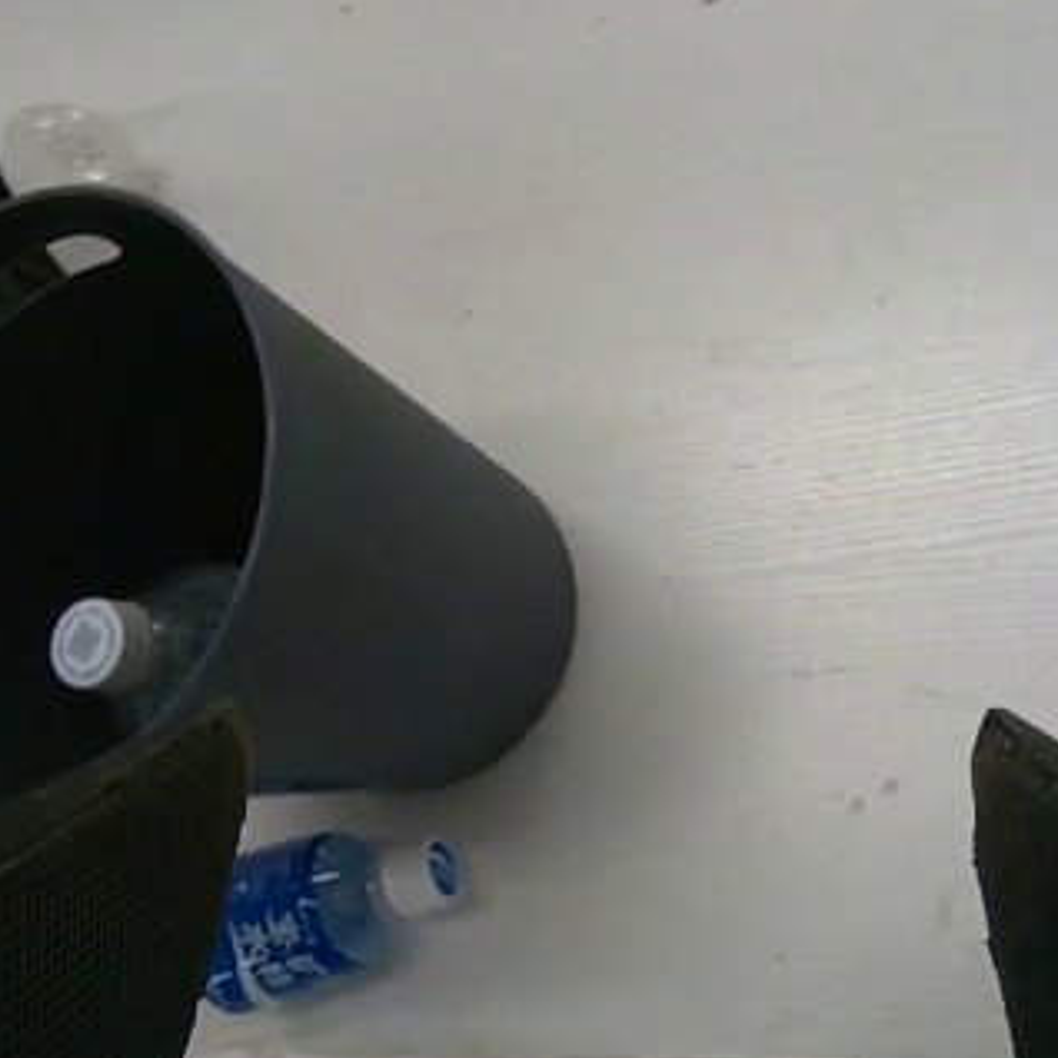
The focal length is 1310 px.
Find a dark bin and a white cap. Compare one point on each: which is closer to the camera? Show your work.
Dark bin: at (121, 427), depth: about 50.3 cm
White cap: at (101, 640), depth: about 41.6 cm
Comparison: 41.6 < 50.3
Closer to the camera: white cap
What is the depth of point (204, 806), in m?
0.135
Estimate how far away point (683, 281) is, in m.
0.592
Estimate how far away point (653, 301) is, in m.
0.596
